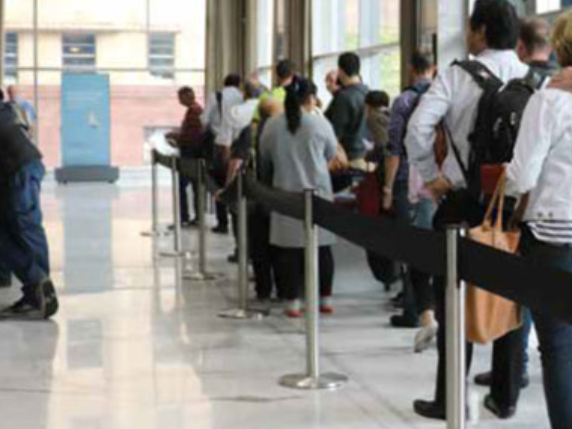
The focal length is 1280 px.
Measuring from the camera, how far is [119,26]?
24353 mm

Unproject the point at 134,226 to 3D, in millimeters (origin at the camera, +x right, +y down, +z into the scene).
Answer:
(-1622, 129, 13793)

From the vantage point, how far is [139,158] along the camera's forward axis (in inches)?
1012

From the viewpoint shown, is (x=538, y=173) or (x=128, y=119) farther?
(x=128, y=119)

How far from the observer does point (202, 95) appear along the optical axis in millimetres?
23350

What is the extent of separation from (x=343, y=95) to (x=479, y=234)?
13.8 feet

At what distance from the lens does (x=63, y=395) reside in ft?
18.2

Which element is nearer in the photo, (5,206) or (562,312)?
(562,312)

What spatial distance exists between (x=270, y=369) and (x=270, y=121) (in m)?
2.15

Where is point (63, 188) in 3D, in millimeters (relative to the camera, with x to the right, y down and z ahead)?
(-3545, -409, 20560)

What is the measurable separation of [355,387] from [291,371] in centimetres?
48

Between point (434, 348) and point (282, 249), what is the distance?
1610 mm

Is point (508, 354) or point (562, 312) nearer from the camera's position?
point (562, 312)

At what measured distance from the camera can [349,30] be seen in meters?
15.6

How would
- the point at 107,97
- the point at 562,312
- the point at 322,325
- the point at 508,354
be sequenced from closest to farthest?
the point at 562,312 → the point at 508,354 → the point at 322,325 → the point at 107,97

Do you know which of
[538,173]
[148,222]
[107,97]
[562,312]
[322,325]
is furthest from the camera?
[107,97]

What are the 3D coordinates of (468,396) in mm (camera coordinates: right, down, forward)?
(764, 761, 5340)

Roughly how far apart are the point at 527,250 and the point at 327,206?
4.85ft

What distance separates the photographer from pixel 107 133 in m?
21.9

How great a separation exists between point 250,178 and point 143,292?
1.46m

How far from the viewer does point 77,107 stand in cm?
2178

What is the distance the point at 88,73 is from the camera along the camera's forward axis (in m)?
22.4

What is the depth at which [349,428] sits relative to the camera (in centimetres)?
489
